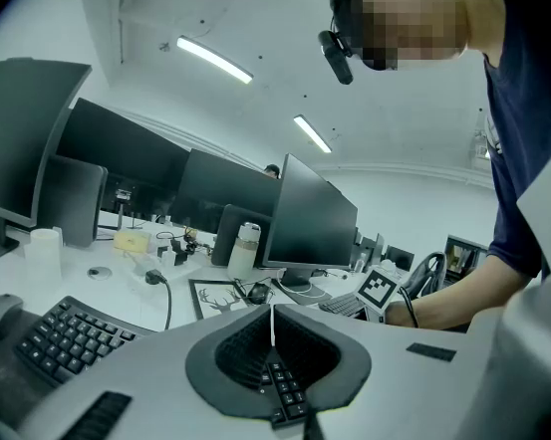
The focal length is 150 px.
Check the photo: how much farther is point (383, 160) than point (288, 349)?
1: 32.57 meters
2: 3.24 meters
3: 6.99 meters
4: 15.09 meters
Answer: 2
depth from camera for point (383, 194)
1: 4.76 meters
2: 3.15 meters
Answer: 2
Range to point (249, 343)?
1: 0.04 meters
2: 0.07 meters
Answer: 2
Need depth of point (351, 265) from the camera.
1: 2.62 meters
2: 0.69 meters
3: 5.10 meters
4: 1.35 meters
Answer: 4
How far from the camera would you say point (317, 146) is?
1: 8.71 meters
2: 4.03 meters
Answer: 2
